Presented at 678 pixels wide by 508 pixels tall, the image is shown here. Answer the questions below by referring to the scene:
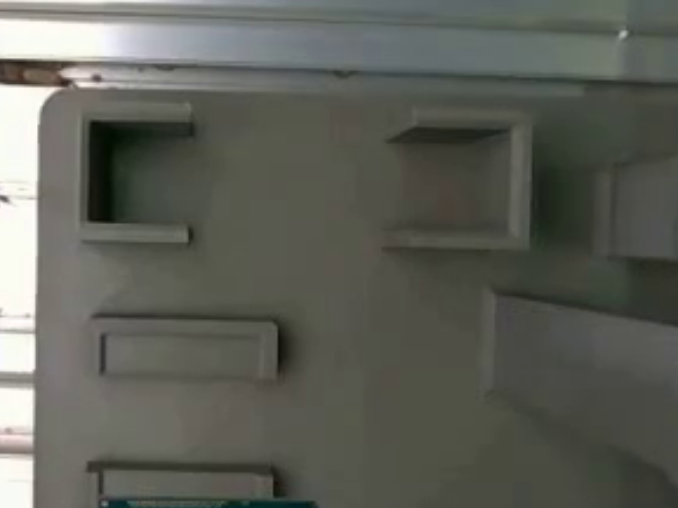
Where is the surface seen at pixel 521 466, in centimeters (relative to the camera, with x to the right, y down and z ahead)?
(5.7, 6.8, 31.0)

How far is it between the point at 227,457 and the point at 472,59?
0.149 metres

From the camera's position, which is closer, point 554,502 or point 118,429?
point 118,429

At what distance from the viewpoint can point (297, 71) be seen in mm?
302

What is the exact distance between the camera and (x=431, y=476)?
0.306 m

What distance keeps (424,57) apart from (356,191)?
0.049m

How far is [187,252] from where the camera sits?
29.0 centimetres

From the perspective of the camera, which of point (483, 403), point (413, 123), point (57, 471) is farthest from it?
point (483, 403)

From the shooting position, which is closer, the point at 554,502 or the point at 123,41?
the point at 123,41

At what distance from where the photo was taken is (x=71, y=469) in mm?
286

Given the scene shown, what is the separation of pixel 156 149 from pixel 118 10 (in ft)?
0.155

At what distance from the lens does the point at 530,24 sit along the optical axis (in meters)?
0.313

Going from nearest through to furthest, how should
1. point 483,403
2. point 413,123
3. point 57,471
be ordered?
point 413,123 → point 57,471 → point 483,403

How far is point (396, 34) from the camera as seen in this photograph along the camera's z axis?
306mm

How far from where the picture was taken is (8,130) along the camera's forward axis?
28.6 centimetres

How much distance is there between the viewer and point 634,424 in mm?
213

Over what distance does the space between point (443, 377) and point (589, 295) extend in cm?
5.3

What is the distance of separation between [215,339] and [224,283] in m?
0.019

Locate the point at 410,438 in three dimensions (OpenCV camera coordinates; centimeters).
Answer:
(2.2, 5.9, 30.4)

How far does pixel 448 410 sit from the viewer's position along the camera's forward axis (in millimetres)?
306

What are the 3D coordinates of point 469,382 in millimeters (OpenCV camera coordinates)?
(40, 41, 306)

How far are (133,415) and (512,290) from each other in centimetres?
12.6

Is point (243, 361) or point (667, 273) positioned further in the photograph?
point (667, 273)
